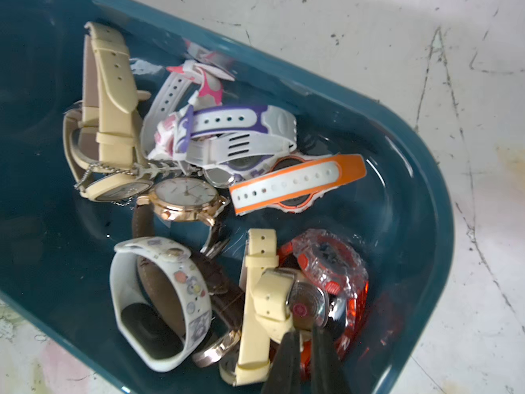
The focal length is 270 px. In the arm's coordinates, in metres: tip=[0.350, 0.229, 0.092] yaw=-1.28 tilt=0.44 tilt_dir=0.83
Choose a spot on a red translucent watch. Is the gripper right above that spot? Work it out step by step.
Red translucent watch: pixel (330, 265)
Spot straight below the gripper: (322, 294)
Gap right in the image: about 0.005 m
Gap up in the image: about 0.015 m
Image right, in the arm's axes = (cos(yaw), sin(yaw)) = (cos(-1.28), sin(-1.28)) = (0.287, -0.958)
Image up, in the arm's axes = (-sin(yaw), cos(yaw)) = (0.958, 0.287)
Move = gap right * image right + gap up * image up = 0.005 * (0.287, -0.958) + 0.015 * (0.958, 0.287) = (0.016, 0.000) m
Target = tip + move = (0.350, 0.229) + (0.016, 0.000) = (0.366, 0.229) m
Distance to move = sqrt(0.016^2 + 0.000^2) = 0.016 m
Lined up (within 0.02 m)? 0.016 < 0.02, so yes
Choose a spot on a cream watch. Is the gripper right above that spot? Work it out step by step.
Cream watch: pixel (266, 302)
Spot straight below the gripper: (322, 294)
Gap right in the image: about -0.019 m
Gap up in the image: about 0.007 m, after correcting for the viewing angle (in raw pixels, the point is below the landing spot)
Image right, in the arm's axes = (cos(yaw), sin(yaw)) = (cos(-1.28), sin(-1.28)) = (0.287, -0.958)
Image up, in the arm's axes = (-sin(yaw), cos(yaw)) = (0.958, 0.287)
Move = gap right * image right + gap up * image up = -0.019 * (0.287, -0.958) + 0.007 * (0.958, 0.287) = (0.001, 0.020) m
Target = tip + move = (0.350, 0.229) + (0.001, 0.020) = (0.351, 0.249) m
Distance to move = sqrt(0.001^2 + 0.020^2) = 0.02002 m
Lined up (within 0.02 m)? 0.02002 >= 0.02, so no
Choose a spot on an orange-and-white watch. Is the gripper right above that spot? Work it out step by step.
Orange-and-white watch: pixel (295, 183)
Spot straight below the gripper: (322, 294)
Gap right in the image: about -0.013 m
Gap up in the image: about 0.052 m
Image right, in the arm's axes = (cos(yaw), sin(yaw)) = (cos(-1.28), sin(-1.28)) = (0.287, -0.958)
Image up, in the arm's axes = (-sin(yaw), cos(yaw)) = (0.958, 0.287)
Move = gap right * image right + gap up * image up = -0.013 * (0.287, -0.958) + 0.052 * (0.958, 0.287) = (0.046, 0.027) m
Target = tip + move = (0.350, 0.229) + (0.046, 0.027) = (0.396, 0.256) m
Distance to move = sqrt(0.046^2 + 0.027^2) = 0.053 m
Lined up (within 0.02 m)? 0.053 >= 0.02, so no
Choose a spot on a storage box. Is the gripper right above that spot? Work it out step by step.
Storage box: pixel (17, 81)
Spot straight below the gripper: (322, 294)
Gap right in the image: about -0.178 m
Gap up in the image: about 0.104 m
Image right, in the arm's axes = (cos(yaw), sin(yaw)) = (cos(-1.28), sin(-1.28)) = (0.287, -0.958)
Image up, in the arm's axes = (-sin(yaw), cos(yaw)) = (0.958, 0.287)
Move = gap right * image right + gap up * image up = -0.178 * (0.287, -0.958) + 0.104 * (0.958, 0.287) = (0.049, 0.200) m
Target = tip + move = (0.350, 0.229) + (0.049, 0.200) = (0.399, 0.429) m
Distance to move = sqrt(0.049^2 + 0.200^2) = 0.206 m
Lined up (within 0.02 m)? 0.206 >= 0.02, so no
